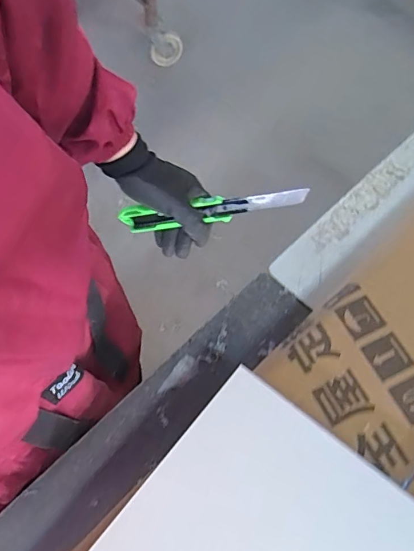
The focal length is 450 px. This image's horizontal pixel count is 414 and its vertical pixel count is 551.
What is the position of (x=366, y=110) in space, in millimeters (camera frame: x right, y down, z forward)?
(612, -632, 1768)

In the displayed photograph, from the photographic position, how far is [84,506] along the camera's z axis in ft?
1.487

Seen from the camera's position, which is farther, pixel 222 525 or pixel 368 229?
pixel 368 229

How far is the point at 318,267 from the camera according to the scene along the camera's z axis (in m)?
0.588

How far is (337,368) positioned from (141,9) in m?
1.546

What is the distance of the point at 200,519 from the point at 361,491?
0.511 ft

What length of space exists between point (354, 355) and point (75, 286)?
32.8cm

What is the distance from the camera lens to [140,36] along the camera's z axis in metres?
1.648

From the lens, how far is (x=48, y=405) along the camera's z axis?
40.8cm

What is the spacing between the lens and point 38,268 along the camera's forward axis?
0.689 feet

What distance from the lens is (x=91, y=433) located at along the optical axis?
49.5 cm

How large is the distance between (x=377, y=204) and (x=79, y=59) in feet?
1.423

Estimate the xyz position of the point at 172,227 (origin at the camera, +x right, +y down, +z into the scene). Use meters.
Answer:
(-0.040, -0.055, 0.525)

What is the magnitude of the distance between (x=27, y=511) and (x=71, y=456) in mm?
64

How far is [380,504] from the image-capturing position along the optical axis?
15.43 inches

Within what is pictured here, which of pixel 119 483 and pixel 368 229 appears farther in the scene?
pixel 368 229

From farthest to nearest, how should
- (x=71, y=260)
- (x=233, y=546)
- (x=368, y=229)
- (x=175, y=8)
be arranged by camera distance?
(x=175, y=8) > (x=368, y=229) > (x=233, y=546) > (x=71, y=260)

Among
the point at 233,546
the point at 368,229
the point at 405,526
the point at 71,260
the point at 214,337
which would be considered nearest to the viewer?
the point at 71,260

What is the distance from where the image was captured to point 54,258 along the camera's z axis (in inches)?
8.70

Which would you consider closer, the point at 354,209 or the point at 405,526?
the point at 405,526

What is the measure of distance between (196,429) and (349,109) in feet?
5.491

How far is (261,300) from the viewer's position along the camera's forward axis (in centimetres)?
57.1

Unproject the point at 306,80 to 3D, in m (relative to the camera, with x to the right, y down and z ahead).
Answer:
(0.392, -0.766, 1.806)
